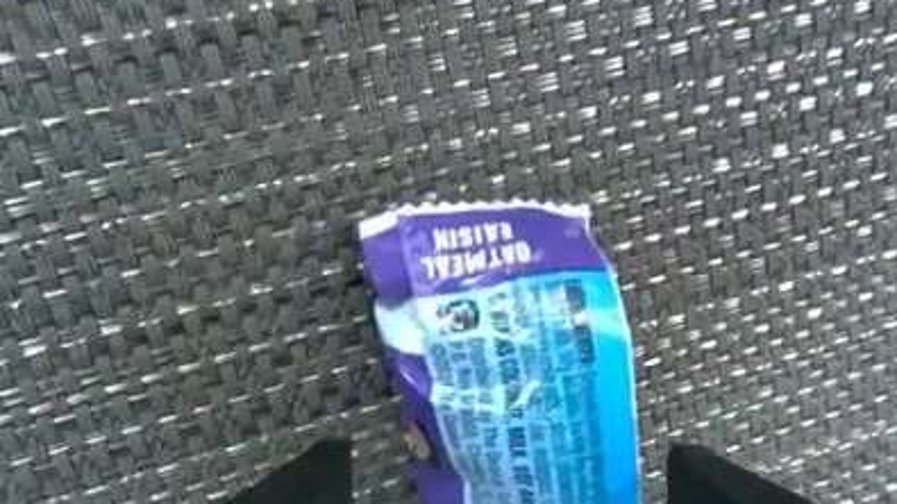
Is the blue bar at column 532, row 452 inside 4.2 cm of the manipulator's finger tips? Yes
